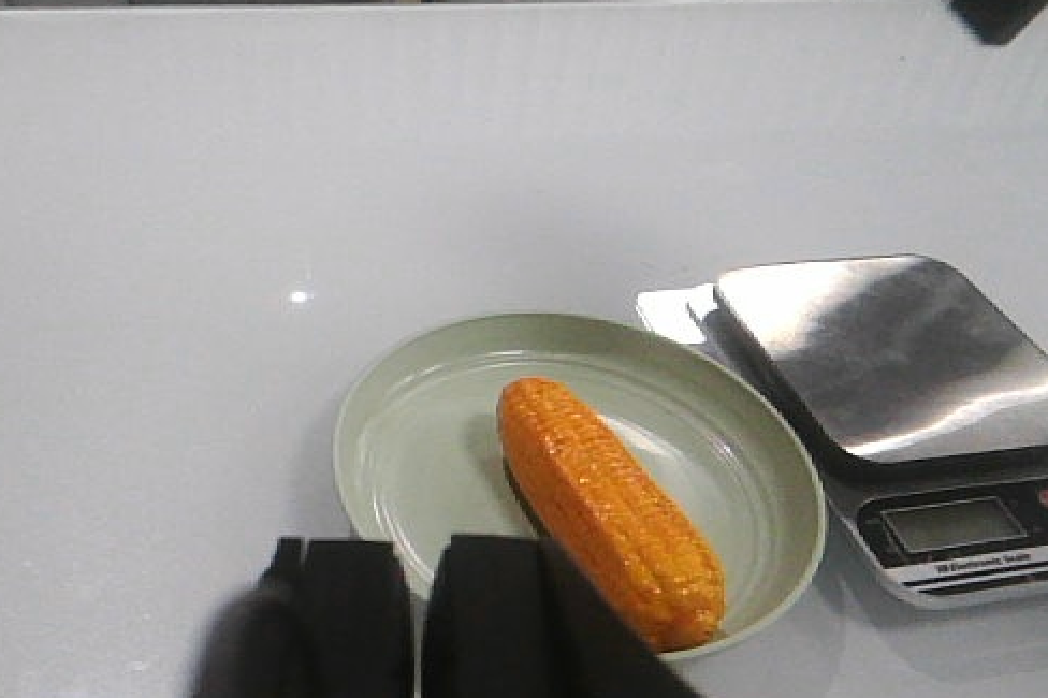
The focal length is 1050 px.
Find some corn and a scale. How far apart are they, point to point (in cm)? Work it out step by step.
Corn: at (628, 535), depth ≈ 37.3 cm
Scale: at (948, 437), depth ≈ 44.1 cm
Difference across the image ≈ 14.9 cm
Depth difference = 44.1 - 37.3 = 6.8 cm
Distance = √(difference across the image² + depth difference²) = √(14.9² + 6.8²) = 16.4 cm
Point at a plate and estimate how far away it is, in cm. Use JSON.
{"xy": [419, 454], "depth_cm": 44.8}
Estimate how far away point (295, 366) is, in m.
0.499
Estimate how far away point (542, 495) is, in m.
0.409
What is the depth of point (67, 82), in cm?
71.1
